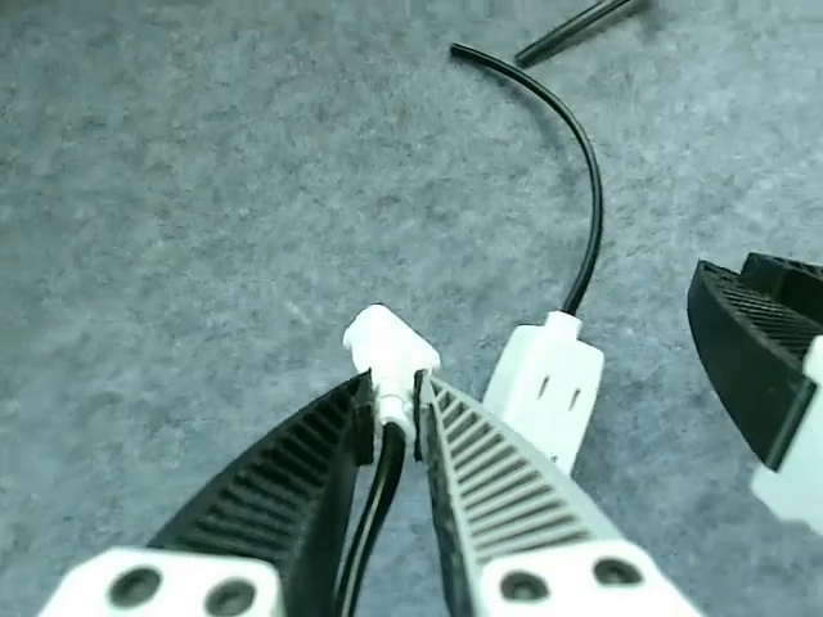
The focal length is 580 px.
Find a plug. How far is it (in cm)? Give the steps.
Position in the image: (544, 384)
Endpoints: (496, 365), (593, 404)
Size in pixels = √((593 − 496)² + (404 − 365)²) = 105 px
Real size ≈ 3.3 cm
Distance from the camera = focal length × real size / size in pixels = 580 × 3.3 / 105 = 18.2 cm
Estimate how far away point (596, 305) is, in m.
0.205
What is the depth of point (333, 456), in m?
0.104
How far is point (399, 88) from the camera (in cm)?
21.6
